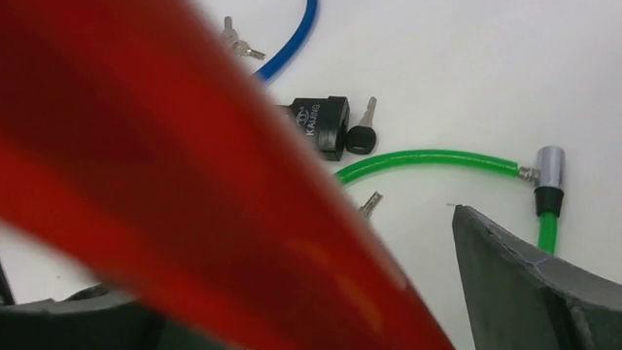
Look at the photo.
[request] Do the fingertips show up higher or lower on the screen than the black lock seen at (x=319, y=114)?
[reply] The fingertips are lower in the photo.
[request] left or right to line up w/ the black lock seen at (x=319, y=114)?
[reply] I'd say left.
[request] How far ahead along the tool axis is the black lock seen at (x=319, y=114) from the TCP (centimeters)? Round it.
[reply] The black lock seen at (x=319, y=114): 18cm.
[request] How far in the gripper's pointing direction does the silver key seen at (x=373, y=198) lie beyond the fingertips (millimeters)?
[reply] 114mm.
